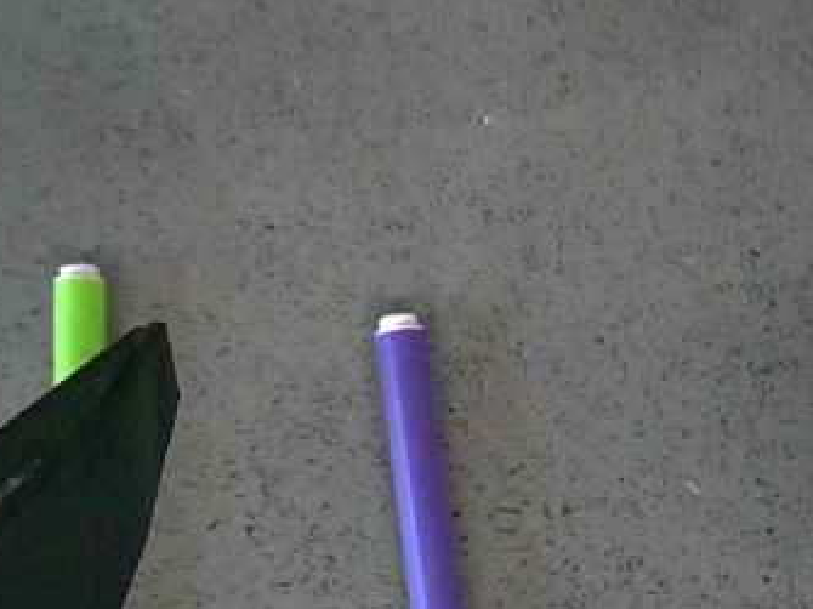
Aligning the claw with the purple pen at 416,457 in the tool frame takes 2 centimetres to the left and 15 centimetres down.
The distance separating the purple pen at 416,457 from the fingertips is 20 centimetres.
